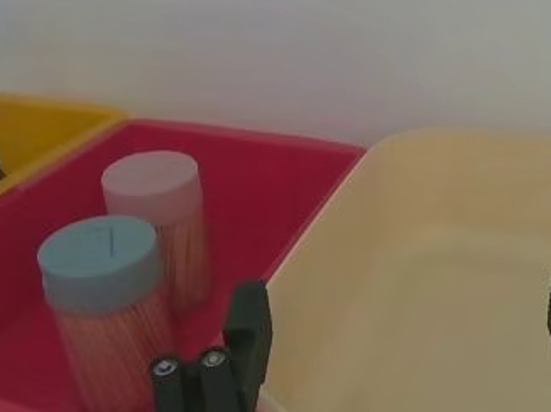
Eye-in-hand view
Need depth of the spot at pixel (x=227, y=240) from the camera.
~44 cm.

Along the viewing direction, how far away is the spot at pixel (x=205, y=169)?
~44 cm.

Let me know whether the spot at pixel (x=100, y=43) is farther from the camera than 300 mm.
Yes.

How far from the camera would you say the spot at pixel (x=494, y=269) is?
~39 cm.

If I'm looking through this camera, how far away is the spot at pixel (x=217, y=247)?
~44 cm.

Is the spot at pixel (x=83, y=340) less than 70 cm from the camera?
Yes.

